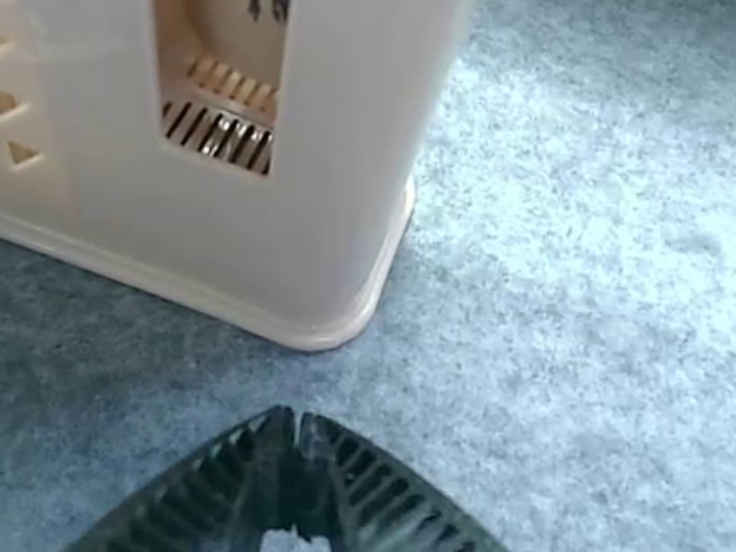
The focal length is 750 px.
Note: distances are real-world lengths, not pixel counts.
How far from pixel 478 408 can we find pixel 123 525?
4.37 inches

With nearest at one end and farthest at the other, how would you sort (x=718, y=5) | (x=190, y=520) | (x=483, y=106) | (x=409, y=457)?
(x=190, y=520) → (x=409, y=457) → (x=483, y=106) → (x=718, y=5)

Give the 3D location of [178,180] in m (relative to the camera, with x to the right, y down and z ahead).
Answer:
(-0.038, -0.019, 0.150)

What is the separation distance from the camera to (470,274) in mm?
209

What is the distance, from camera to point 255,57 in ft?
0.417

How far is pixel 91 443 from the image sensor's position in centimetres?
16.3

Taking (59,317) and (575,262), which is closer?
(59,317)

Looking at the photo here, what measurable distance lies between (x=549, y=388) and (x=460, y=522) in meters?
0.101

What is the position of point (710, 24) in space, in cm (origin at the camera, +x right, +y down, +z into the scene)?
(13.2, -9.7, 29.9)

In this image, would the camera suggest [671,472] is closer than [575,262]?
Yes

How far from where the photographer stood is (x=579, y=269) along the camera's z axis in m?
0.218

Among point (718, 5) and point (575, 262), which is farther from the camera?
point (718, 5)

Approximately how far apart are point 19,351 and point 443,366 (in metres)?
0.101

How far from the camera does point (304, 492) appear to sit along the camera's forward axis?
0.117 meters

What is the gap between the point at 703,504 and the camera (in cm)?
18.4

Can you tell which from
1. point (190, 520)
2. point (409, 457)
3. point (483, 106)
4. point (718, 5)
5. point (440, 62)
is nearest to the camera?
point (190, 520)

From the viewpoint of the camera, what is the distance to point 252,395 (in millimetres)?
177

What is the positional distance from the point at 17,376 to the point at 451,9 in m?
0.125

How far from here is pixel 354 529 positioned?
97mm

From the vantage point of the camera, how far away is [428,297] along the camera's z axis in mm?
202

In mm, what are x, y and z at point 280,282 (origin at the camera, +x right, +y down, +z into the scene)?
(-20, 2, 170)

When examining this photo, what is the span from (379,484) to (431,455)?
0.234 feet

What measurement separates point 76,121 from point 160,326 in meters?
0.056
